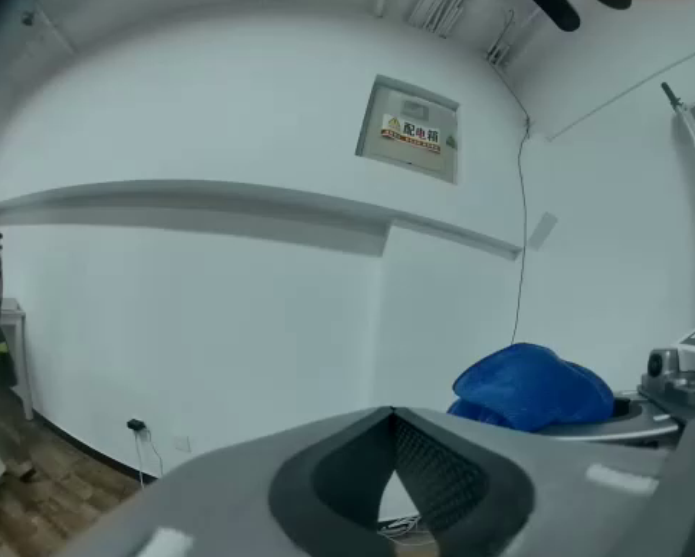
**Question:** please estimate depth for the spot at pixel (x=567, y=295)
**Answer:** 0.609 m.

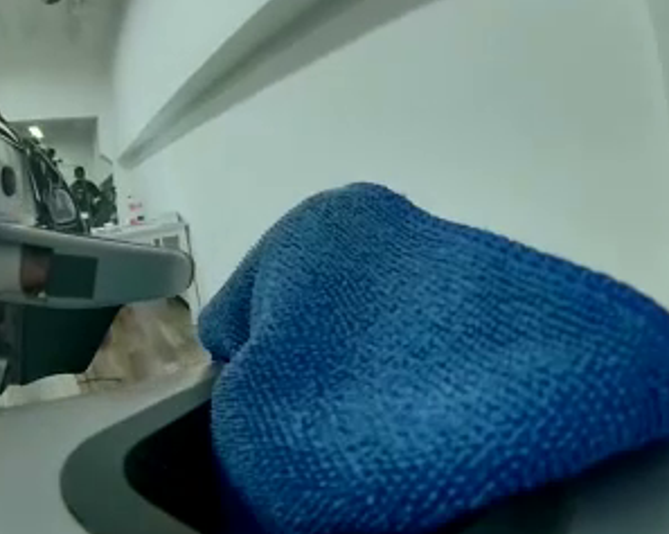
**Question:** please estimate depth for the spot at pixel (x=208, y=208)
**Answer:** 1.819 m.

